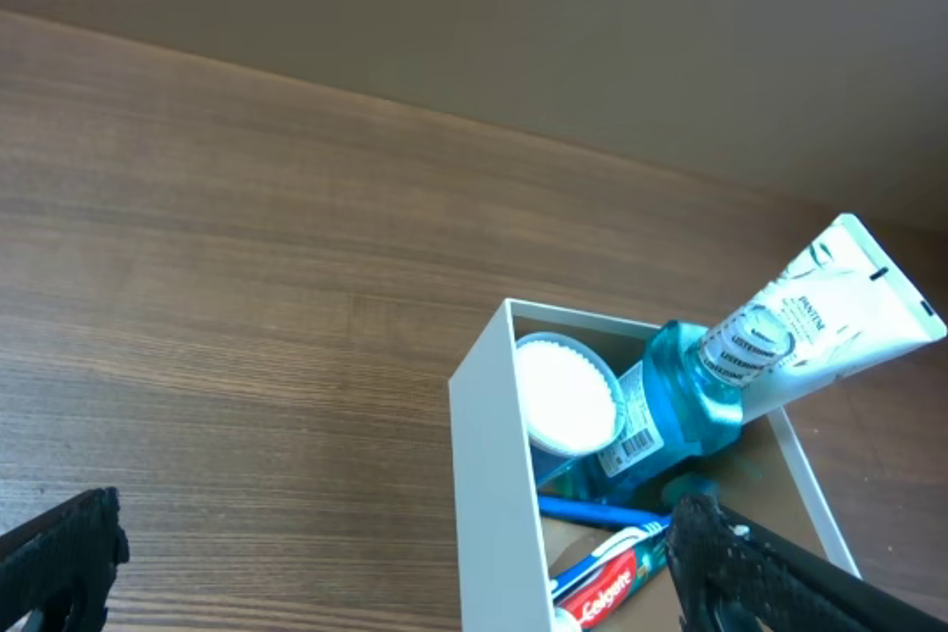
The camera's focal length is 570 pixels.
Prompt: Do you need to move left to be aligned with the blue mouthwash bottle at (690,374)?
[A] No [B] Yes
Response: A

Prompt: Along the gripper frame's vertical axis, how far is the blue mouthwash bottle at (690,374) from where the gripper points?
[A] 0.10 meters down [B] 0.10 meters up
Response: A

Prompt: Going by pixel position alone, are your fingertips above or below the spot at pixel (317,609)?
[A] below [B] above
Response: B

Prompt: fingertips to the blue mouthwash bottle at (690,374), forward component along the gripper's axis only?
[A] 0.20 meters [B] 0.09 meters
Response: A

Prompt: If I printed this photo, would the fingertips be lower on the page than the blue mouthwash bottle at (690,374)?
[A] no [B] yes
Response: B

